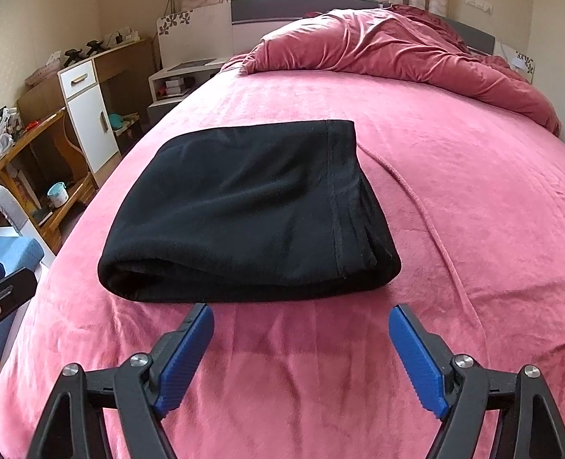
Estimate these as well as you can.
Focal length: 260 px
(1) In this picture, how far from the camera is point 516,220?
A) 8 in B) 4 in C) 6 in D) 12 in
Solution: D
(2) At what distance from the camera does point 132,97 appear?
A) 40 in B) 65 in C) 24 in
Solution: B
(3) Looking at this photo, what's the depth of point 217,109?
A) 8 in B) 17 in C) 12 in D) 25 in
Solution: D
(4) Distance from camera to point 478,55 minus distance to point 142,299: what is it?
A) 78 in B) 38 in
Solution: B
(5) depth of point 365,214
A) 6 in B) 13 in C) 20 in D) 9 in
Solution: D
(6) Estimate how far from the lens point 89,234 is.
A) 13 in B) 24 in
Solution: A
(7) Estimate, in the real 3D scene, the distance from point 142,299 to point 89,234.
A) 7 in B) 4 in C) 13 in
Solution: A
